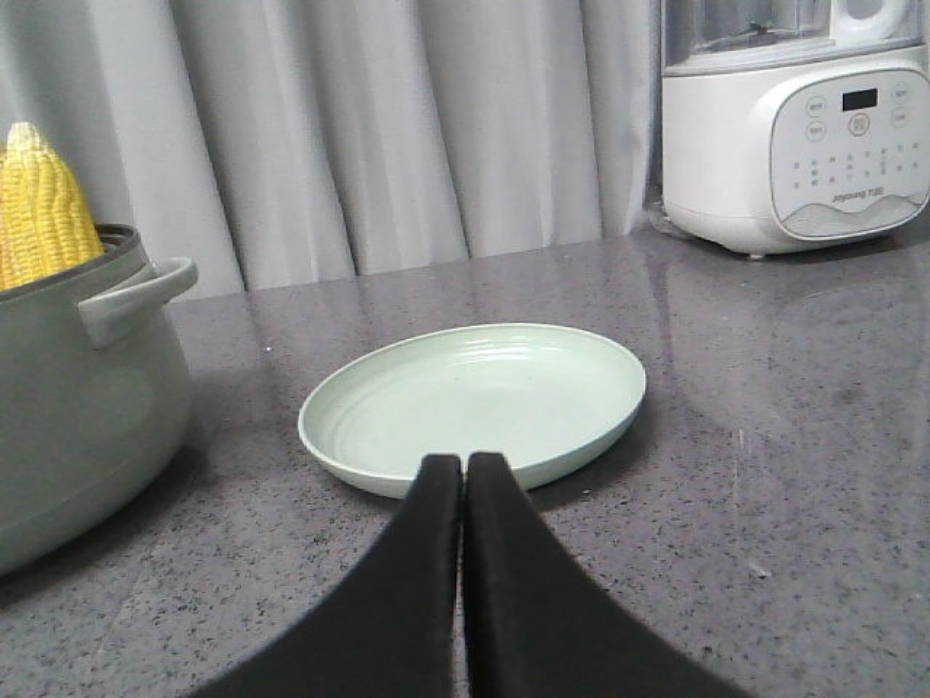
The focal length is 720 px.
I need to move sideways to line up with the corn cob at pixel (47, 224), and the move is 23.4 centimeters to the left.
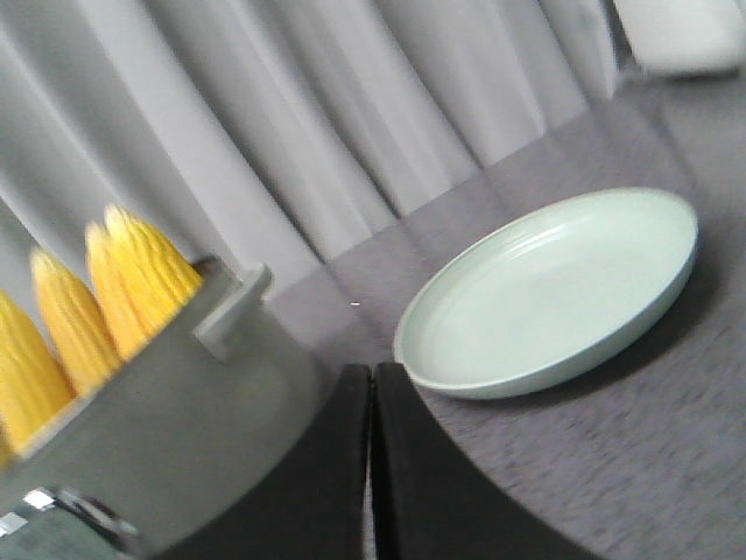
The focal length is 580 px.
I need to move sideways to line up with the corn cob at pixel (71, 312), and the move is 23.2 centimeters to the left.
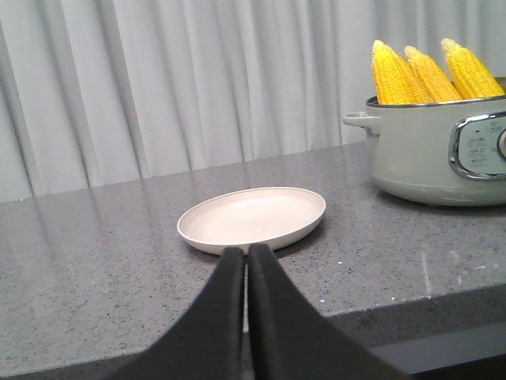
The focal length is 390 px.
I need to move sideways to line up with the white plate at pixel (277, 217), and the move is 5.2 centimeters to the right.
